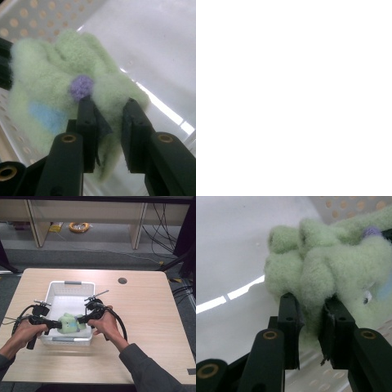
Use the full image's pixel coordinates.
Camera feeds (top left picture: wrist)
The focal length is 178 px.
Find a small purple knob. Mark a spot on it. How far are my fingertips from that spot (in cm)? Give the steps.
Where the fingertips would meet: at (103, 108), depth ≈ 11.2 cm
Small purple knob: at (81, 86), depth ≈ 9.5 cm
Ahead = object depth − fingertip depth = 9.5 − 11.2 = -1.7 cm
Right of the fingertips ≈ -1.3 cm
Down from the fingertips ≈ -1.2 cm
Distance = √(ahead² + right² + down²) = √((-1.7)² + (-1.3)² + (-1.2)²) = 2.5 cm
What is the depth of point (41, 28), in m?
0.21
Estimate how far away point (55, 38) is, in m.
0.23
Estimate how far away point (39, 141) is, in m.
0.11
